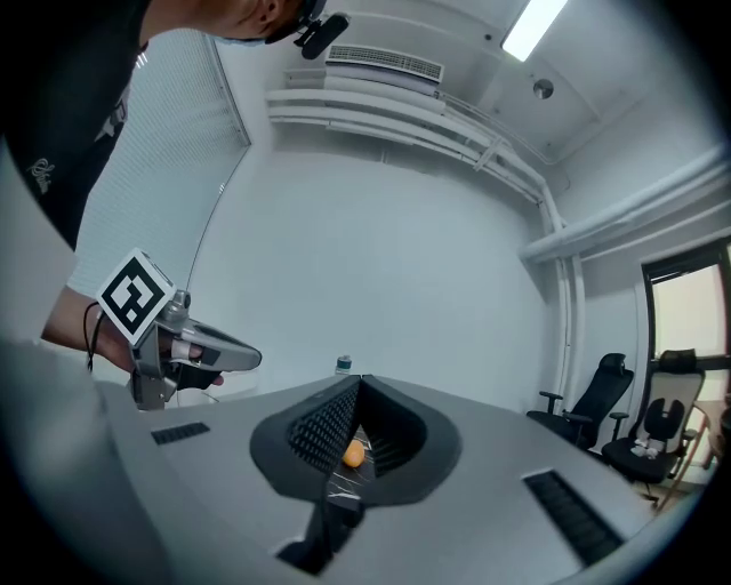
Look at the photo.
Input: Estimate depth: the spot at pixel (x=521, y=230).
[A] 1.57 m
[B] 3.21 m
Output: [A] 1.57 m
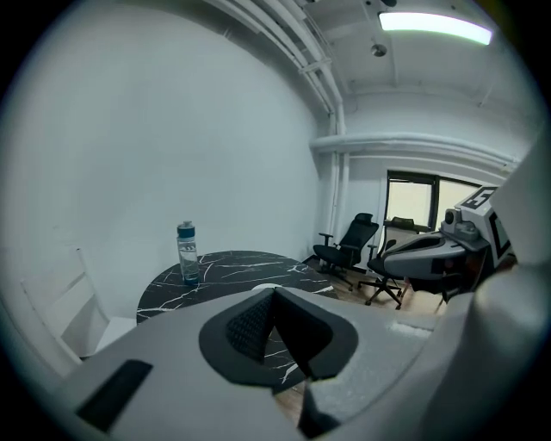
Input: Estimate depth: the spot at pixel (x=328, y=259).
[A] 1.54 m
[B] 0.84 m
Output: [A] 1.54 m
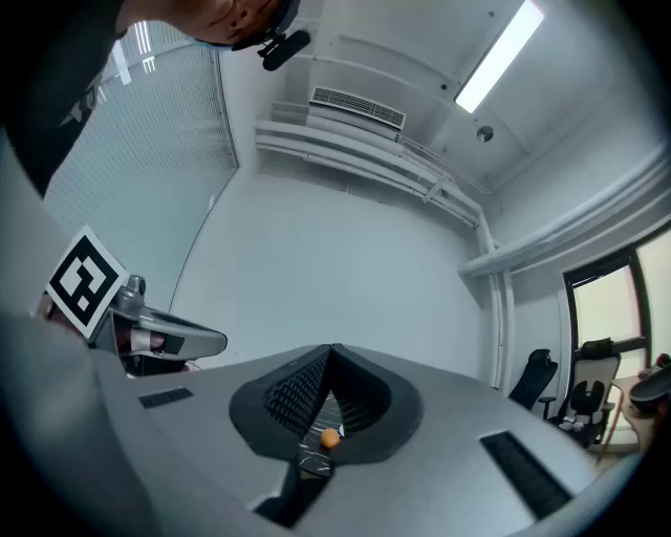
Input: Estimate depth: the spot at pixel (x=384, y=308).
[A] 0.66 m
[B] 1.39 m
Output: [B] 1.39 m
